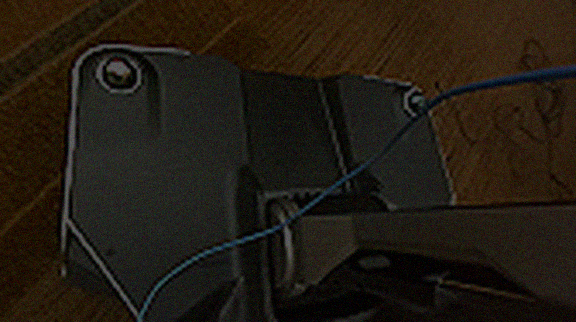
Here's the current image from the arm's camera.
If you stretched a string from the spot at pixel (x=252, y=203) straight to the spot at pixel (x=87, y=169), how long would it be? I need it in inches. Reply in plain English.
8.2 inches
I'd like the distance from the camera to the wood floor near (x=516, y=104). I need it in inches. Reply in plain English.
Estimated at 52.9 inches.
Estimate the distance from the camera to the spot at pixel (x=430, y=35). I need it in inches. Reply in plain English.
About 46.3 inches from the camera.
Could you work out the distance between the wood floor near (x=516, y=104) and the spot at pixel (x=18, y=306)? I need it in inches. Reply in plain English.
My estimate is 68.7 inches.
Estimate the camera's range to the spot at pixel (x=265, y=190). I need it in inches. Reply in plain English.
I'd estimate 19.2 inches.
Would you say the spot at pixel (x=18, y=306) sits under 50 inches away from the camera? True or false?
True.
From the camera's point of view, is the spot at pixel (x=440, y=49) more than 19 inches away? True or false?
True.
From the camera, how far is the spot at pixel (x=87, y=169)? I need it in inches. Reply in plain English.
Roughly 15.1 inches from the viewpoint.
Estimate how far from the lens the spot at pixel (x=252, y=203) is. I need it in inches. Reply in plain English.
16.7 inches or so.
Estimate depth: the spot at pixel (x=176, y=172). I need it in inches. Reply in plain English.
16.5 inches or so.
